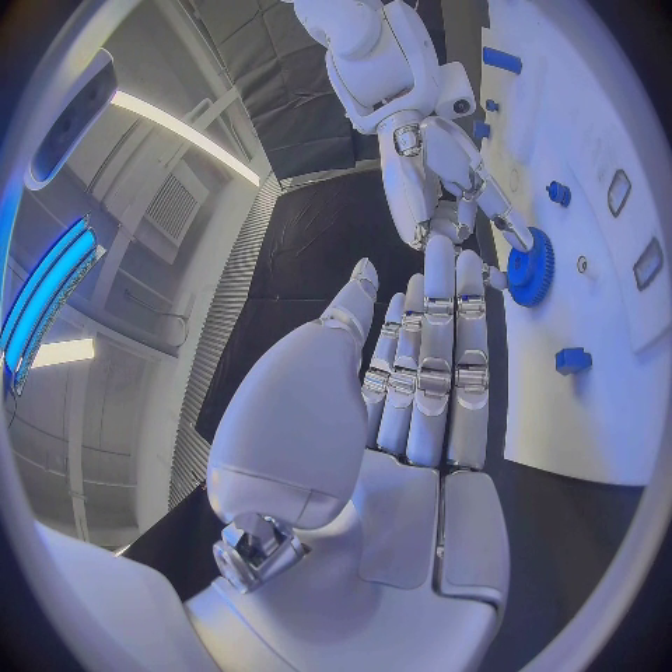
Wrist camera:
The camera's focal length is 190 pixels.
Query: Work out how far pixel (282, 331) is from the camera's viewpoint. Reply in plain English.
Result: From where the picture was taken, pixel (282, 331) is about 97.1 centimetres away.
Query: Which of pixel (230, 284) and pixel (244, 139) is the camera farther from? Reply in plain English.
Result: Between pixel (230, 284) and pixel (244, 139), the object deeper in the scene is pixel (244, 139).
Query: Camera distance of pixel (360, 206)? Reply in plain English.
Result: The scene depth at pixel (360, 206) is 96.4 centimetres.
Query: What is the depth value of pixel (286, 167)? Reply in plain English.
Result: The camera sees pixel (286, 167) at a depth of 113.8 centimetres.
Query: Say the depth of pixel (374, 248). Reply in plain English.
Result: The z-distance from the camera to pixel (374, 248) is 85.4 centimetres.
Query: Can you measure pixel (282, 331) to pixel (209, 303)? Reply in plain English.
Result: Measured in 3D, the distance from pixel (282, 331) to pixel (209, 303) is 104.4 centimetres.
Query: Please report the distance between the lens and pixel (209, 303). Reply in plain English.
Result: Seen from the camera, pixel (209, 303) lies at a depth of 149.0 centimetres.
